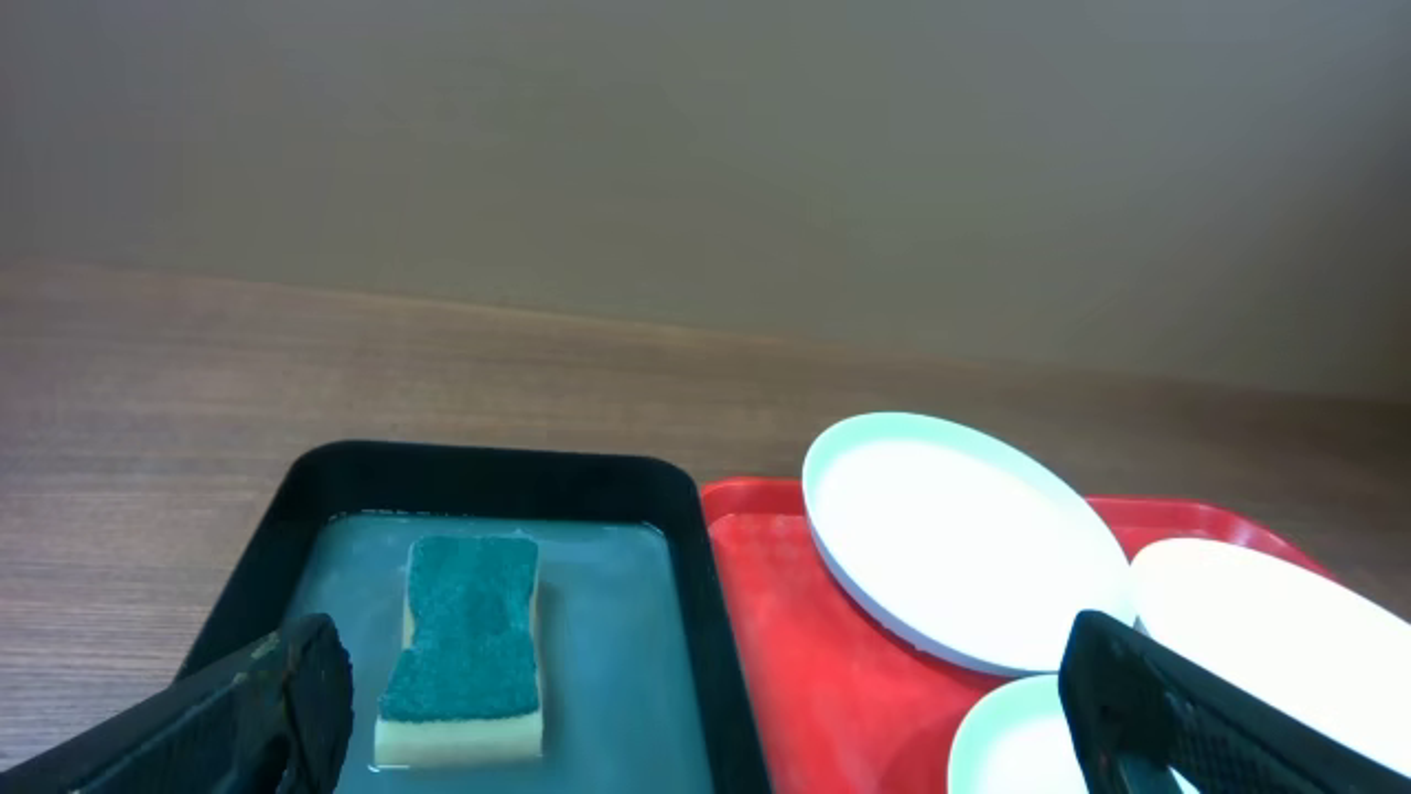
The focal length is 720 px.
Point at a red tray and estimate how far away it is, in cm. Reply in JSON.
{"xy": [860, 702], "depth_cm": 30.9}
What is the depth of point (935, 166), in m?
0.590
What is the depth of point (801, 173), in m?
0.579
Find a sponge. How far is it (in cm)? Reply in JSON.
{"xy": [457, 706], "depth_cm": 24.2}
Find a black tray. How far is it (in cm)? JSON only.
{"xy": [356, 477], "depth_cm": 34.3}
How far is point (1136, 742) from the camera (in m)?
0.080
